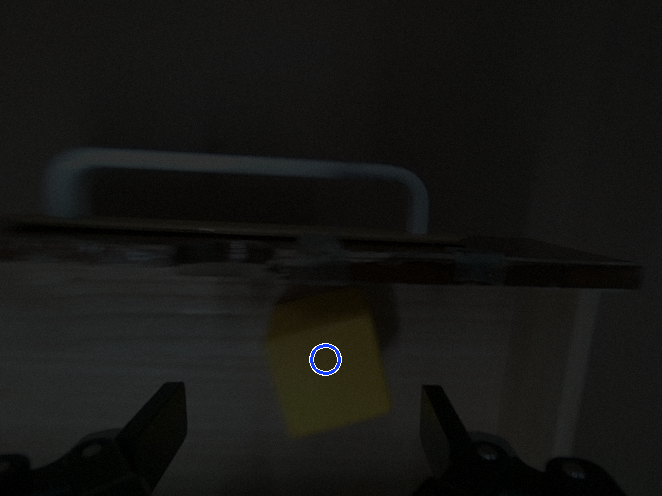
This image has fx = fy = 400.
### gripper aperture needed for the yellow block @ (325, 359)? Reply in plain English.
I'd say 5.3 centimetres.

